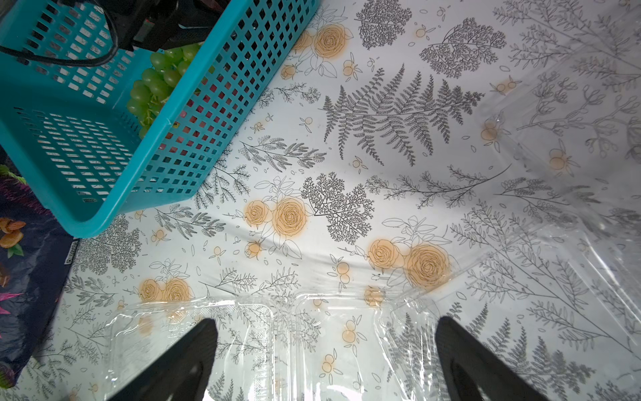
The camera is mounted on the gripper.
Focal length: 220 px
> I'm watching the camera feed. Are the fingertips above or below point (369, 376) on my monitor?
Above
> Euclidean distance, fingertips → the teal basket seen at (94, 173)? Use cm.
About 29.0 centimetres
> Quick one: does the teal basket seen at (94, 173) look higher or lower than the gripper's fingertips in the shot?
Higher
